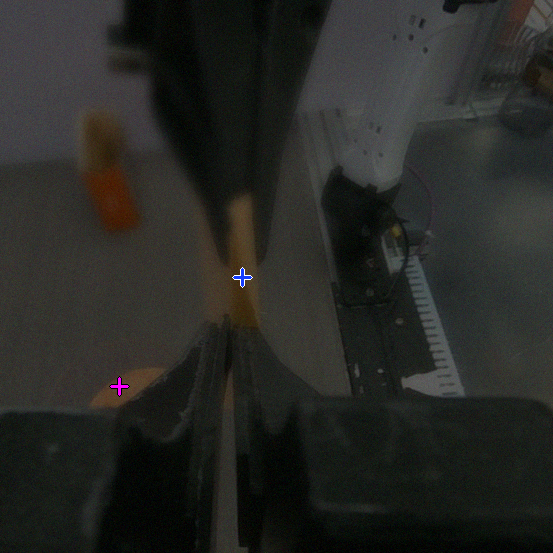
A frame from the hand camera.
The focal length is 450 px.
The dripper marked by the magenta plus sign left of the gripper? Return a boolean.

True

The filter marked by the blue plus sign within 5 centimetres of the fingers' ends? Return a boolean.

True

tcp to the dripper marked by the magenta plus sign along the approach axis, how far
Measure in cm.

11 centimetres

